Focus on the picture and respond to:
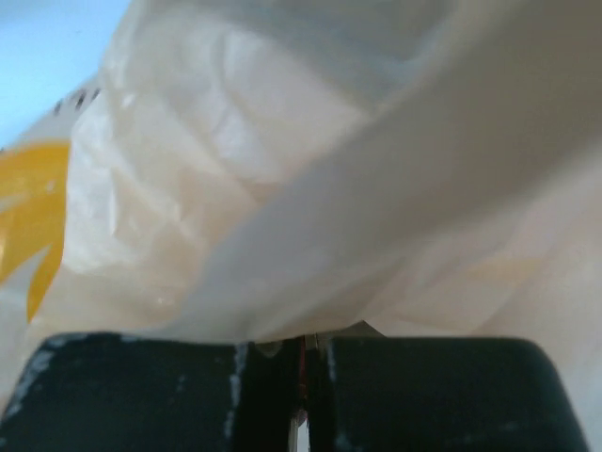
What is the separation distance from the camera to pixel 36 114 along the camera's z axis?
0.330 metres

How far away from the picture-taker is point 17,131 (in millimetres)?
328

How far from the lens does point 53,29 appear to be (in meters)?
0.337

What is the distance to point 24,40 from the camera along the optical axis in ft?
1.097

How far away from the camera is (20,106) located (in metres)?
0.330
